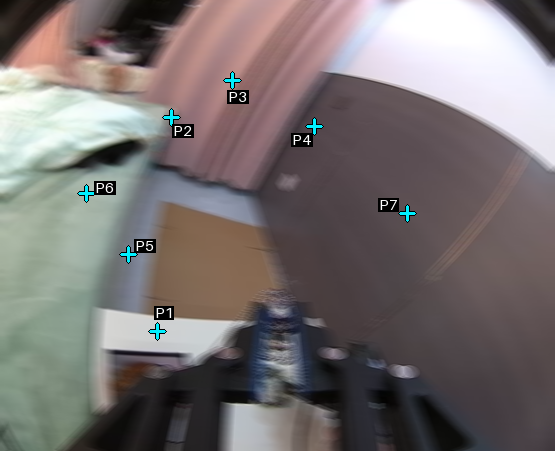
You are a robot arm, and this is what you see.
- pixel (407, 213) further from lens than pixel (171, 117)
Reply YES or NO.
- NO
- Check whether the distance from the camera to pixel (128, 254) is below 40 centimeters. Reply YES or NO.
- NO
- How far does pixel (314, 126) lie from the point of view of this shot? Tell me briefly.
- Pixel (314, 126) sits about 138.5 centimeters away.
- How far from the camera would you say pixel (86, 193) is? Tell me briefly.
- Roughly 40.8 centimeters.
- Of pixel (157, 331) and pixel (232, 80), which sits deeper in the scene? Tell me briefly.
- Pixel (232, 80), I'd say.
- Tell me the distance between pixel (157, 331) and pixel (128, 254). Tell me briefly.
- Roughly 73.3 centimeters.
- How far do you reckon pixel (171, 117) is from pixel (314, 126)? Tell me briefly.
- Somewhere around 91.8 centimeters.
